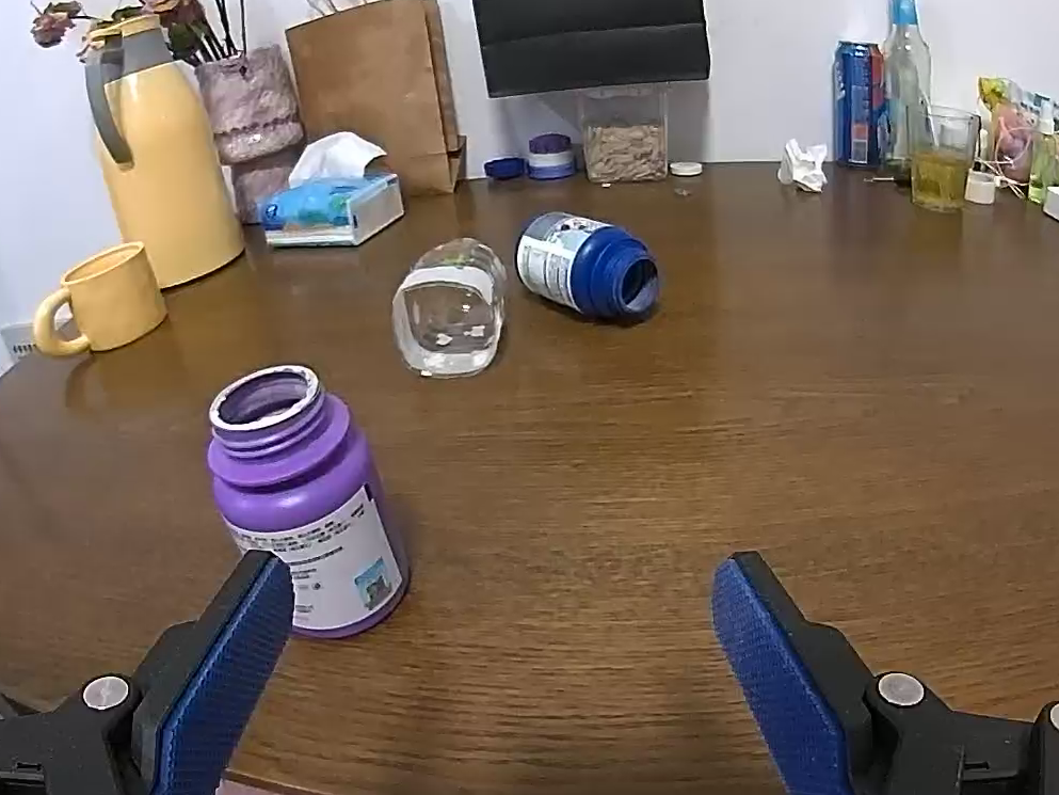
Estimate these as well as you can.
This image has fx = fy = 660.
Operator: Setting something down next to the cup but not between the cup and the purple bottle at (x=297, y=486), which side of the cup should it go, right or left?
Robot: left
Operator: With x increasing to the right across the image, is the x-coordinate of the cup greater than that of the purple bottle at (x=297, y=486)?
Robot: no
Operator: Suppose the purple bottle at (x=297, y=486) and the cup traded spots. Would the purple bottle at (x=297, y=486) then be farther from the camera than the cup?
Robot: yes
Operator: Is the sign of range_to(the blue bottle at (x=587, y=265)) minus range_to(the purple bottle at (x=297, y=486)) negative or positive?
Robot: positive
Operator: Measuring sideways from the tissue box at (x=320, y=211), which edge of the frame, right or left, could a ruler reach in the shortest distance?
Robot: left
